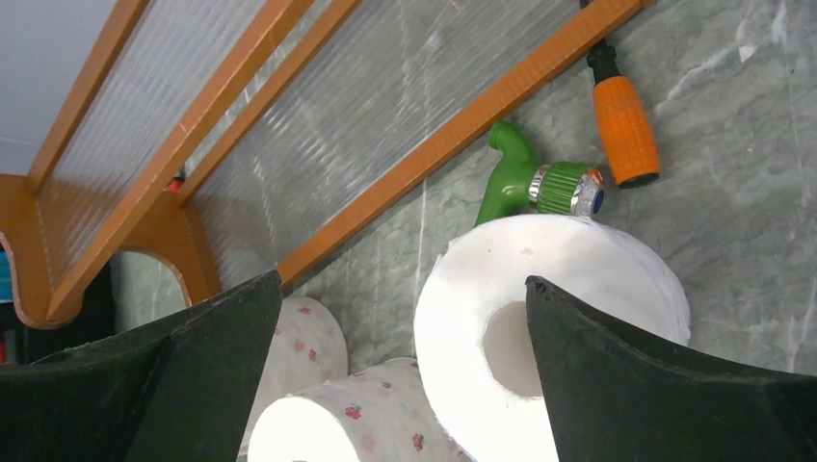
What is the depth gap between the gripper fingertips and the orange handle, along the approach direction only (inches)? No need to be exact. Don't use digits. four inches
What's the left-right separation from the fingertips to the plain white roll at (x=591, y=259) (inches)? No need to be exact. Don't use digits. right by three inches
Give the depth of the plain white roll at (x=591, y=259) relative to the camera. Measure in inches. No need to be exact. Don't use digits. six inches
